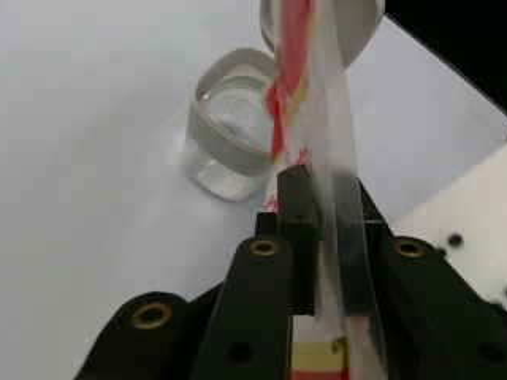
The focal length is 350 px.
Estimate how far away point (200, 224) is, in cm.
29.1
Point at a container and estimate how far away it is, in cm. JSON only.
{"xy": [227, 135], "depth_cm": 21.2}
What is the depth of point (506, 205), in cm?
12.1
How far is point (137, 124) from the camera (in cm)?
30.4
